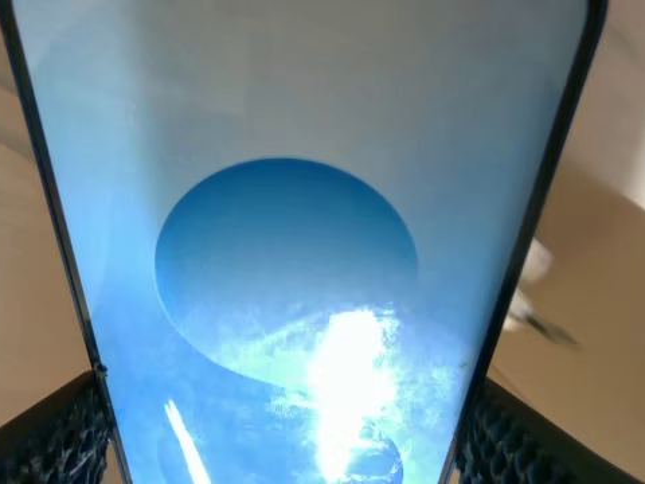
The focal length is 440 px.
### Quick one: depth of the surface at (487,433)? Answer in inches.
3.3

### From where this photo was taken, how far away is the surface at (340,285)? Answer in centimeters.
7.4

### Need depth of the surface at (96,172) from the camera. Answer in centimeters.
6.5

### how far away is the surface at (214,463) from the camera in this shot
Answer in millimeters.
92

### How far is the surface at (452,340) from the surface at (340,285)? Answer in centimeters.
2.4

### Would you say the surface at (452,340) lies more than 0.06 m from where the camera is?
Yes.

